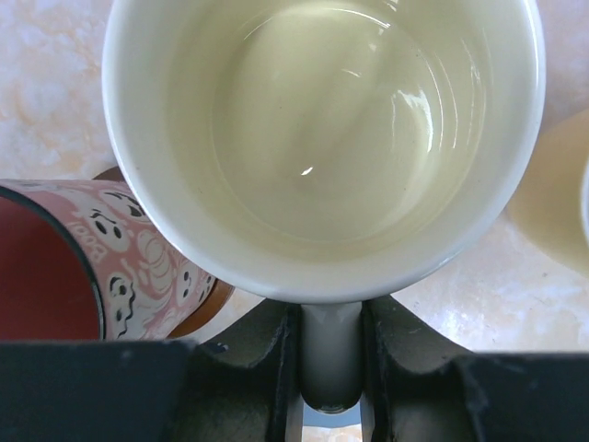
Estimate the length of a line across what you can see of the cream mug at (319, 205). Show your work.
Real size ≈ 7.7 cm
Edge pixels: (142, 205), (504, 205)
Size in pixels = 504 - 142 = 362 px
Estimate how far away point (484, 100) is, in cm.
9.7
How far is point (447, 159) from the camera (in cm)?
11.2
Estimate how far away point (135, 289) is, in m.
0.14
